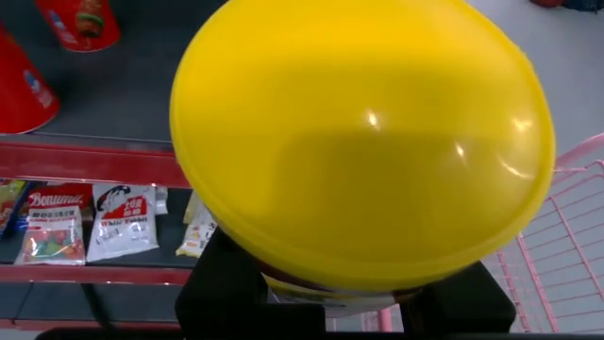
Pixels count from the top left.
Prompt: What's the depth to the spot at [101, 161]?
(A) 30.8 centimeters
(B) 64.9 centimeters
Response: (A) 30.8 centimeters

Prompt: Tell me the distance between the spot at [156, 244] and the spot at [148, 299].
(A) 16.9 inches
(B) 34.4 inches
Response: (A) 16.9 inches

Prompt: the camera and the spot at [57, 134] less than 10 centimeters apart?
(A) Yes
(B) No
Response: (B) No

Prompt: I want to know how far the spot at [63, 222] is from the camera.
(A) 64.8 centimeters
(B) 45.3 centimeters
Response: (A) 64.8 centimeters

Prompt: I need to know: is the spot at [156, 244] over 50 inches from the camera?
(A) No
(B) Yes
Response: (A) No

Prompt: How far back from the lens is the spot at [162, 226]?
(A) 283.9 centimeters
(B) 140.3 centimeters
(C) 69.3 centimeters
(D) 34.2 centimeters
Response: (C) 69.3 centimeters

